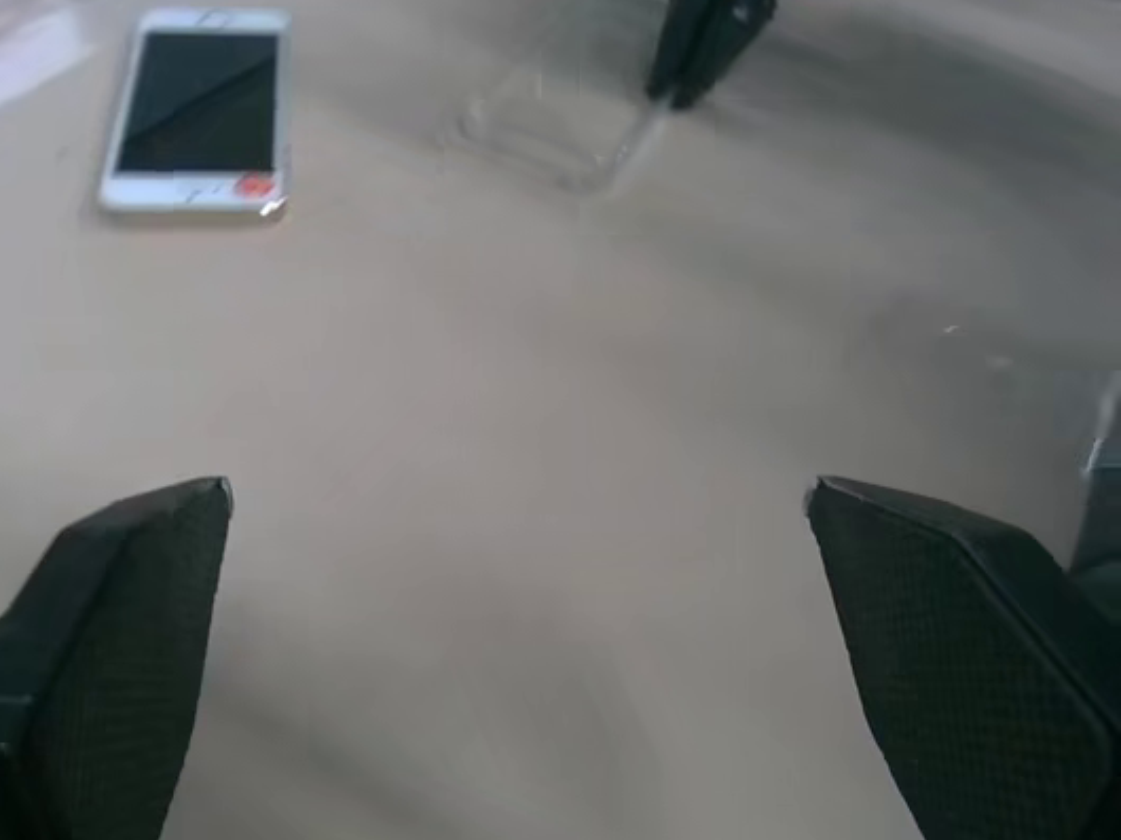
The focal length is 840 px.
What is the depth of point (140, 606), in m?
0.07
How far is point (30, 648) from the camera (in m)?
0.06
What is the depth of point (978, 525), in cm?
7.5
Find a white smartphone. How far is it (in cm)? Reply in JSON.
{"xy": [201, 123], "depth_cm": 26.6}
